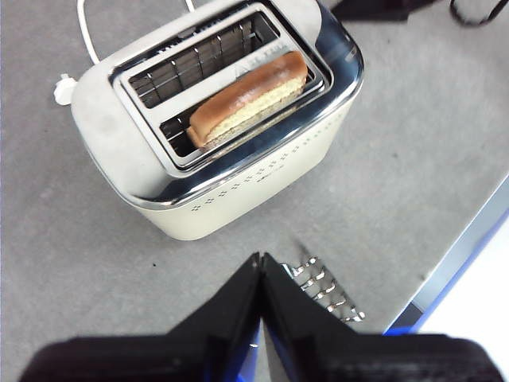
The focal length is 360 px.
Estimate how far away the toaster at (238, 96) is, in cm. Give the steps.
Real span: about 25.1 cm
Opposite edges: (106, 178), (345, 31)
Span in pixels = sqrt((345 - 106)^2 + (178 - 31)^2) = 281 px
Distance = focal length * real span / span in pixels = 360 * 25.1 / 281 = 32.2 cm
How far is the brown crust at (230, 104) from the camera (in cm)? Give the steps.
Real span: about 11.7 cm
Opposite edges: (187, 134), (302, 57)
Span in pixels = sqrt((302 - 187)^2 + (134 - 57)^2) = 138 px
Distance = focal length * real span / span in pixels = 360 * 11.7 / 138 = 30.5 cm
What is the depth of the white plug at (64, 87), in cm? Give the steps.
Real span: about 4.0 cm
Opposite edges: (59, 103), (69, 75)
Span in pixels = sqrt((69 - 59)^2 + (103 - 75)^2) = 30 px
Distance = focal length * real span / span in pixels = 360 * 4.0 / 30 = 48.0 cm
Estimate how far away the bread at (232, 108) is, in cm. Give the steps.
Real span: about 11.6 cm
Opposite edges: (188, 135), (306, 65)
Span in pixels = sqrt((306 - 188)^2 + (135 - 65)^2) = 137 px
Distance = focal length * real span / span in pixels = 360 * 11.6 / 137 = 30.5 cm
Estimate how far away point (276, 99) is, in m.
0.31
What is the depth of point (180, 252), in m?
0.45
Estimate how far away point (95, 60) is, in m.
0.52
